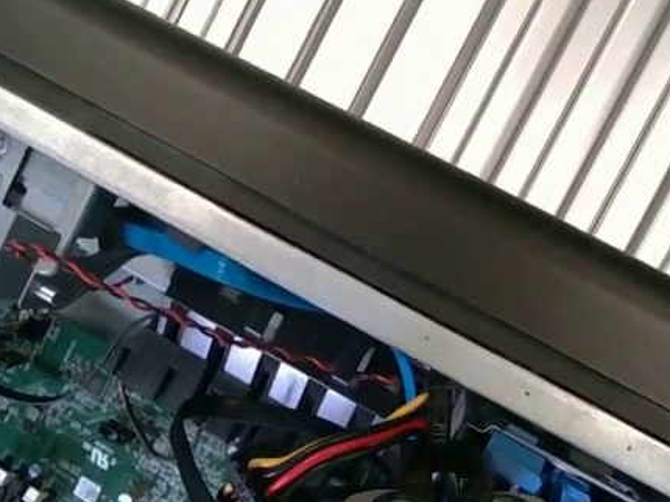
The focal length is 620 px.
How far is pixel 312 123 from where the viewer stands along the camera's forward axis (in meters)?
0.163

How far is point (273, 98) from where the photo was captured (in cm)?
16.7

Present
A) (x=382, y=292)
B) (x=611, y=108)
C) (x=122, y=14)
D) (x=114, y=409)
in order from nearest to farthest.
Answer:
(x=382, y=292) < (x=122, y=14) < (x=611, y=108) < (x=114, y=409)

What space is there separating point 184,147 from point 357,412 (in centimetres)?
11.5

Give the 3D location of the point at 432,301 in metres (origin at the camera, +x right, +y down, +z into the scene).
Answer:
(0.025, 0.013, 0.152)

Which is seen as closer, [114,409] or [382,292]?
[382,292]

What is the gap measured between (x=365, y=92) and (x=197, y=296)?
16.1 centimetres

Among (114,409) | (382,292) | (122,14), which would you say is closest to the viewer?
(382,292)

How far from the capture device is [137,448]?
332 mm

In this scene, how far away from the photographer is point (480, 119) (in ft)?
1.075

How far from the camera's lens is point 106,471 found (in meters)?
0.335

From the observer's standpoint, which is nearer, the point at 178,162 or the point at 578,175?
the point at 178,162

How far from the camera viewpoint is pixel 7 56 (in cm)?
18.2

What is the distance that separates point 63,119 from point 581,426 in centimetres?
16.0

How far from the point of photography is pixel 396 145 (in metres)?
0.162

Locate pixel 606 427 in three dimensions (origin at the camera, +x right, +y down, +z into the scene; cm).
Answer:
(6.7, 4.3, 14.2)

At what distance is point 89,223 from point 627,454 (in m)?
0.162

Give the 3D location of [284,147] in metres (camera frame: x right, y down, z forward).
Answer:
(-0.013, -0.027, 0.162)

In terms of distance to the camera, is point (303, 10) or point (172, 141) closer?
point (172, 141)

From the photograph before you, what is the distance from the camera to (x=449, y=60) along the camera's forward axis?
33.3 cm

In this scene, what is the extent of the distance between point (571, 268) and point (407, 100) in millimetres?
209

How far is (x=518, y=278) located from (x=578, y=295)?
15 millimetres

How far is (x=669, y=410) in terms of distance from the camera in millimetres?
139
